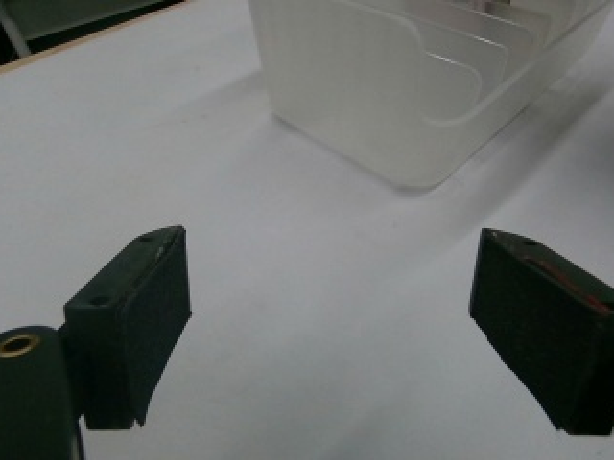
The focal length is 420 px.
how far away is the tray at (401, 87) from the camera in this shot
Options: 4 inches | 7 inches
7 inches
the depth at the spot at (277, 367)?
Options: 7 inches | 11 inches
7 inches
The spot at (315, 378) is how far from the camera?
Options: 24 inches | 3 inches | 12 inches | 7 inches
7 inches
Camera-to-spot at (185, 152) range?
Options: 6 inches | 10 inches | 31 inches | 18 inches
10 inches
Give me the depth of the spot at (566, 253).
Options: 8 inches | 5 inches
8 inches
The spot at (116, 292) is how far from the camera?
Options: 1 inch | 3 inches
3 inches
